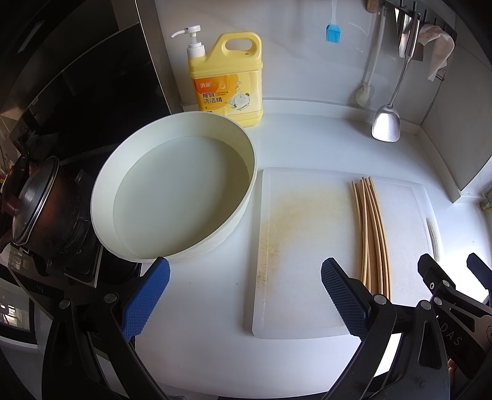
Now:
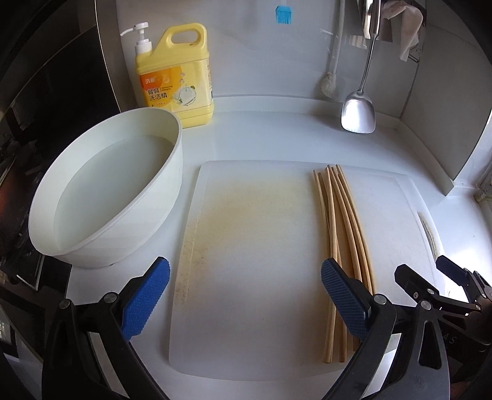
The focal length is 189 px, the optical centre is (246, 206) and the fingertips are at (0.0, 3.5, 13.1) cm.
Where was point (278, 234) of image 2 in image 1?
[327, 234]
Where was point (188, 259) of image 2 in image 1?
[265, 252]
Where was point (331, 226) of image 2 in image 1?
[364, 229]
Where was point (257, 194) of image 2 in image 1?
[311, 201]
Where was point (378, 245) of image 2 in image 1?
[394, 245]
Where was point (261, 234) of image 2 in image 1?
[316, 234]
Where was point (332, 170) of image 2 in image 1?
[365, 181]
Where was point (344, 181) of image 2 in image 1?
[373, 191]
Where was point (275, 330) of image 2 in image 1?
[326, 304]
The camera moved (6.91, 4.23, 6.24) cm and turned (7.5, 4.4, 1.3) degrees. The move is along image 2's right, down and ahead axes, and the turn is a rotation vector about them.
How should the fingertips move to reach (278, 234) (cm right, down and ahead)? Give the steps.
Match in image 1: (327, 234)
Lens distortion: too large to triangulate
Depth by eye ≈ 20.2 cm
Right of the camera = (x − centre x) × depth ÷ focal length = (278 − 246) × 20.2 ÷ 189 = 3.4 cm
Down from the camera = (y − centre y) × depth ÷ focal length = (234 − 206) × 20.2 ÷ 189 = 3.0 cm
From the fingertips = (right, down, depth) − fingertips = (3.4, 3.0, 20.2) − (0.0, 3.5, 13.1) = (3.4, -0.5, 7.1) cm
Between the fingers? no
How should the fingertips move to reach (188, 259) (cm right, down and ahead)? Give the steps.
Match in image 1: (265, 252)
Lens distortion: too large to triangulate
Depth by eye ≈ 18.6 cm
Right of the camera ≈ -6.1 cm
Down from the camera ≈ 5.5 cm
From the fingertips = (right, down, depth) − fingertips = (-6.1, 5.5, 18.6) − (0.0, 3.5, 13.1) = (-6.1, 2.0, 5.5) cm
Between the fingers? no
